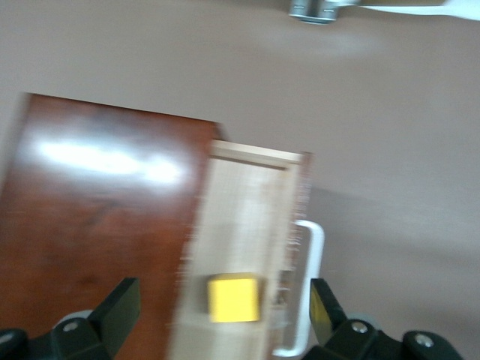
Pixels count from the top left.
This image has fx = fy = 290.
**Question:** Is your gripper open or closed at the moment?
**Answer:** It is open.

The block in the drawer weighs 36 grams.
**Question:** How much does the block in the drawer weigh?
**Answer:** 36 grams

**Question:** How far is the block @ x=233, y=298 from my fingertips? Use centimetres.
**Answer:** 20.6

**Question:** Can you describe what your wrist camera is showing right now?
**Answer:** I'm looking down at a brown wooden cabinet with a glossy top and an open drawer that has a white handle. A yellow block sits inside the drawer, and my two dark gripper fingers show at the bottom of the view. The surface around the cabinet is plain and greyish, and the image is a little blurry.

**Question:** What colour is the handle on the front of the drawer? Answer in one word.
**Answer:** White

